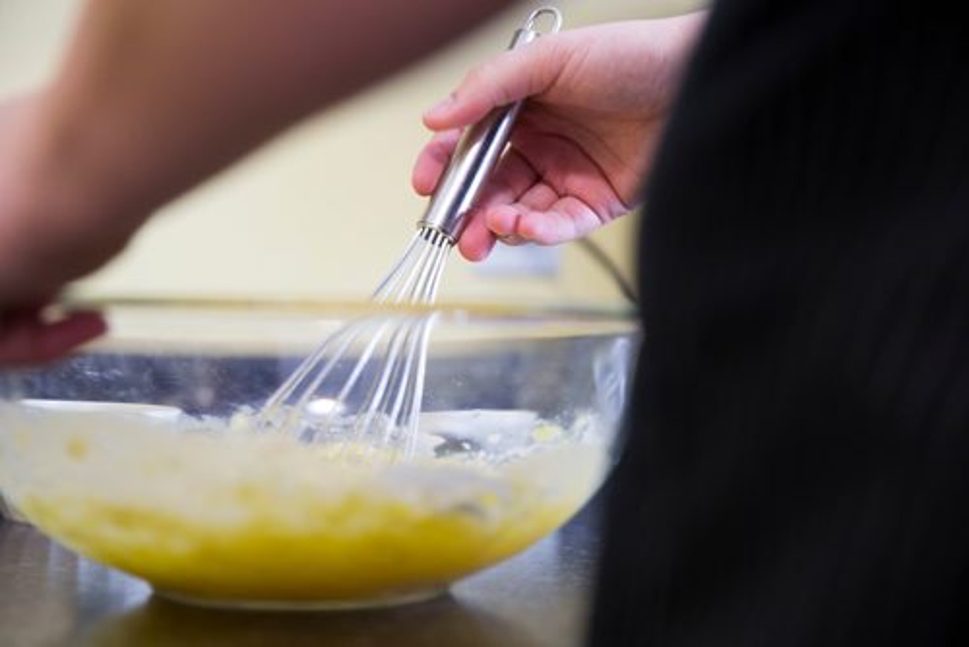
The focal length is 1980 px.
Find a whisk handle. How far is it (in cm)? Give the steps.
Position in the image: (479, 150)
Endpoints: (438, 231), (549, 8)
Size in the image = √((549 − 438)² + (231 − 8)²) = 249 px
Actual size ≈ 11.9 cm
Depth = focal length × actual size ÷ size in the image = 1980 × 11.9 ÷ 249 = 94.6 cm
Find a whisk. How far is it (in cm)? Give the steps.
Position in the image: (394, 345)
Endpoints: (332, 442), (553, 8)
Size in the image = √((553 − 332)² + (442 − 8)²) = 487 px
Actual size ≈ 21.3 cm
Depth = focal length × actual size ÷ size in the image = 1980 × 21.3 ÷ 487 = 86.6 cm
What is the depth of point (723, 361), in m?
0.597
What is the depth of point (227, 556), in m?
0.776
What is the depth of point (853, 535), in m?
0.582
